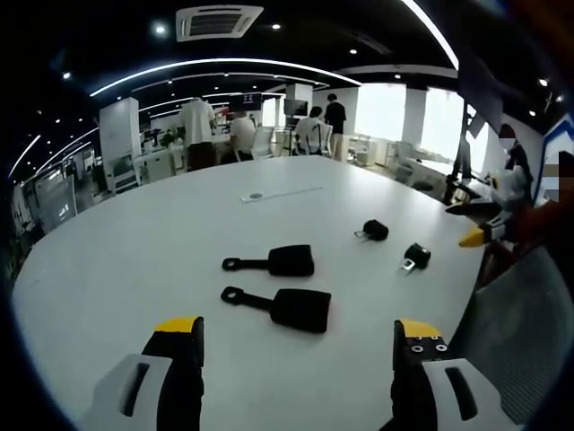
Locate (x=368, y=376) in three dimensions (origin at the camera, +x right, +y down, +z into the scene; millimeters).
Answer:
(84, 171, 161)

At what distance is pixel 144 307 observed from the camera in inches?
8.49

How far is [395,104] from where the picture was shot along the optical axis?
3461mm

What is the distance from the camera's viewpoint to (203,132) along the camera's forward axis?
7.137 ft

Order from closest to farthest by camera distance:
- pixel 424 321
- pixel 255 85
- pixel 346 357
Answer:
pixel 346 357, pixel 424 321, pixel 255 85

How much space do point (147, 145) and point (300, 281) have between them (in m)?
5.244

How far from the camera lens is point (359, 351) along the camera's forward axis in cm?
19.2

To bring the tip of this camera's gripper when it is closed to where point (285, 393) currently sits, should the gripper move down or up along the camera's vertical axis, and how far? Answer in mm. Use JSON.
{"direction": "down", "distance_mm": 117}

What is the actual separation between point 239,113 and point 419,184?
9.217 ft

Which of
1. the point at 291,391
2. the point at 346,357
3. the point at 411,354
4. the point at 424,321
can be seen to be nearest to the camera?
the point at 411,354

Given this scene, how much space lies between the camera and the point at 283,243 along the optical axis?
0.383 m

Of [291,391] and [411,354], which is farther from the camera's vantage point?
[291,391]

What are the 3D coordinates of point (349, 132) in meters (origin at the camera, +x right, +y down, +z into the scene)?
(1.541, -2.823, 4.837)

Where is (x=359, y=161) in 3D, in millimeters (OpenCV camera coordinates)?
(1408, -1535, 3883)

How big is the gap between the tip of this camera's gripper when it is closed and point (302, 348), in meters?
0.119

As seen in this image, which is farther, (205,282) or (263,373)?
(205,282)

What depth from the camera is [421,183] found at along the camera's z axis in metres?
1.960

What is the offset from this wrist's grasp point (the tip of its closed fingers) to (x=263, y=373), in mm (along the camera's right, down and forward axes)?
(-41, 103, 53)

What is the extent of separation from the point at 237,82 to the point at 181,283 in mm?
6596

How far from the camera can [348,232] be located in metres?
0.427

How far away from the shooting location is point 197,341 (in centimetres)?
7.6

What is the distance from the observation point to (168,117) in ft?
14.552

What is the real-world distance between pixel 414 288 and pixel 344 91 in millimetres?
6059

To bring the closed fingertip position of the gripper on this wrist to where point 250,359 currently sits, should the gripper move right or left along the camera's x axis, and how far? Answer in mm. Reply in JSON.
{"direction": "left", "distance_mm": 57}

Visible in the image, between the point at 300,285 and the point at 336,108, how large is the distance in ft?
12.102

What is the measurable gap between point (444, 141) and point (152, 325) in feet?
15.741
